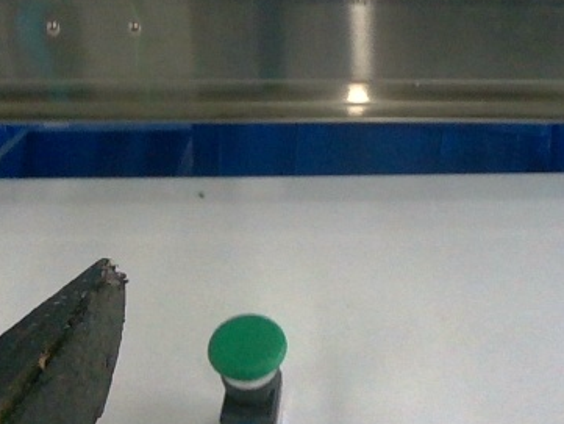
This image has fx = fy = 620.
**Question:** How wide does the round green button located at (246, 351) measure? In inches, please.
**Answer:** Approx. 1.5 inches.

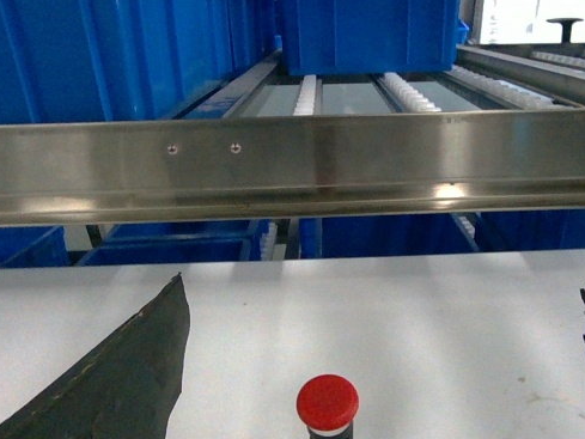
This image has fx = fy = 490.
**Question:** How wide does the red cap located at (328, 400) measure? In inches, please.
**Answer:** Approx. 1.4 inches.

